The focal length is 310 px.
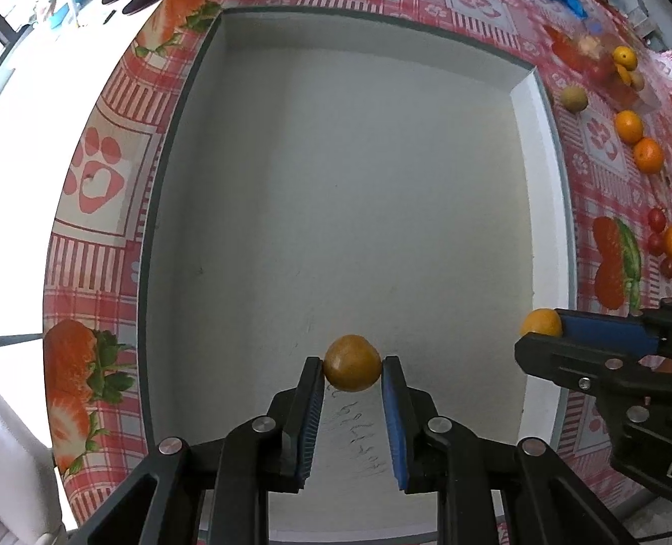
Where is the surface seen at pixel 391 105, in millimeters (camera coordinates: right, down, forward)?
(33, -104, 169)

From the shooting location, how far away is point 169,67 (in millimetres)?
152

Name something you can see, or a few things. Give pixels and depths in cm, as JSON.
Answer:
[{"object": "kumquat", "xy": [352, 362], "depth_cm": 12.2}, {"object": "white box", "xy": [542, 155], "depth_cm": 15.7}]

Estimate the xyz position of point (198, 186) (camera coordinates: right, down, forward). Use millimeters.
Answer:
(-75, -47, 152)

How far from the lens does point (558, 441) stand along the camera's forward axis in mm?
126

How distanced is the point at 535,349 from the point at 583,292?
0.119 meters

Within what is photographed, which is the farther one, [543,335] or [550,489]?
[543,335]

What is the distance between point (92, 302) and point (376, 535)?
0.201m

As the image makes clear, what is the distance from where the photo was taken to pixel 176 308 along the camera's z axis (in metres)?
0.144

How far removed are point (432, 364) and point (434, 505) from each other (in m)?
0.095

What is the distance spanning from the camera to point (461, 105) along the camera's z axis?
17.5 cm

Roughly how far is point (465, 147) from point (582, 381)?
0.149 m

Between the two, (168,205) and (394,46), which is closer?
(168,205)

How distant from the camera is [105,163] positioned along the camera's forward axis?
0.434ft

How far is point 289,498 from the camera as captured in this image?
0.455ft

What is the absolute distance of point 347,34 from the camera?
0.513 feet

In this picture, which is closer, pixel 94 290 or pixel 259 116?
pixel 94 290

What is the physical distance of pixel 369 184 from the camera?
0.531ft
